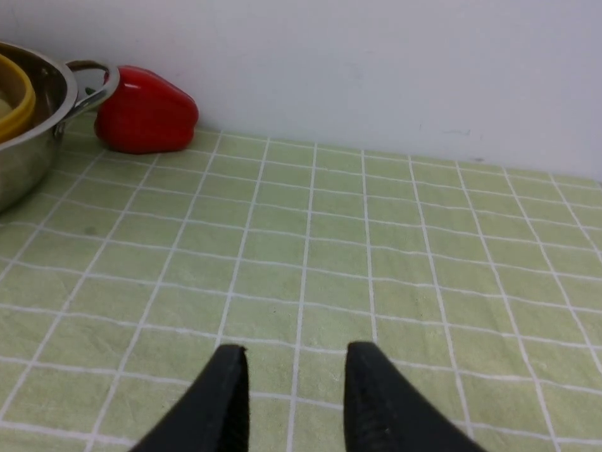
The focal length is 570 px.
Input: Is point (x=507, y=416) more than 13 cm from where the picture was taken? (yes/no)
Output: Yes.
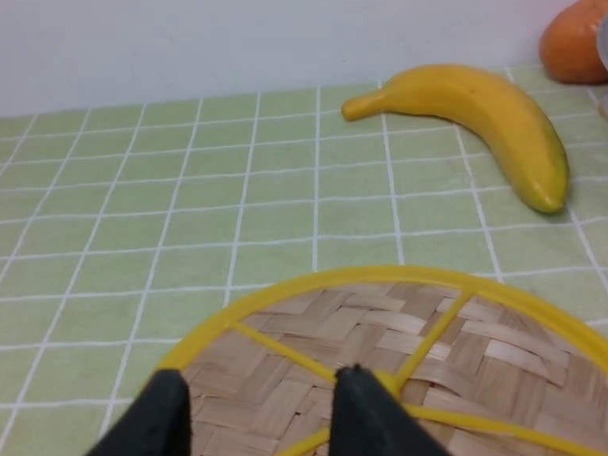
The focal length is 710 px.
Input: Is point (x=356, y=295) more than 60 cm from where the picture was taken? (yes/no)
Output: No.
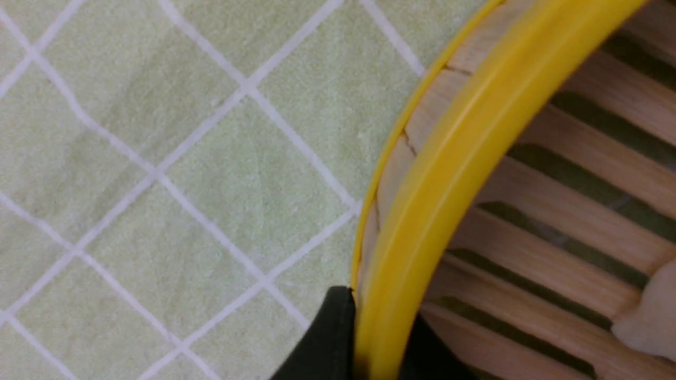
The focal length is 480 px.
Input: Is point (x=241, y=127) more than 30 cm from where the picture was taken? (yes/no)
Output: No.
